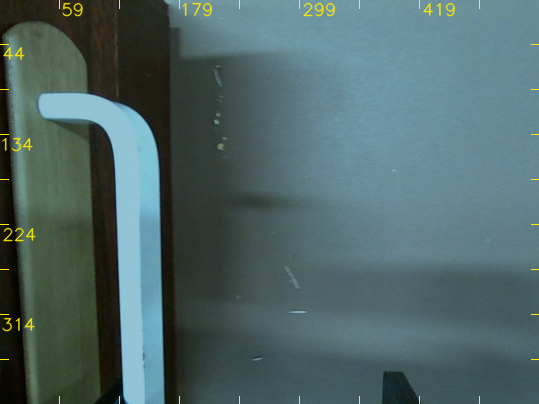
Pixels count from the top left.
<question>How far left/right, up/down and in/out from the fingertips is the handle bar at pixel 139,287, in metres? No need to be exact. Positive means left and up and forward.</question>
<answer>[0.04, 0.05, -0.04]</answer>
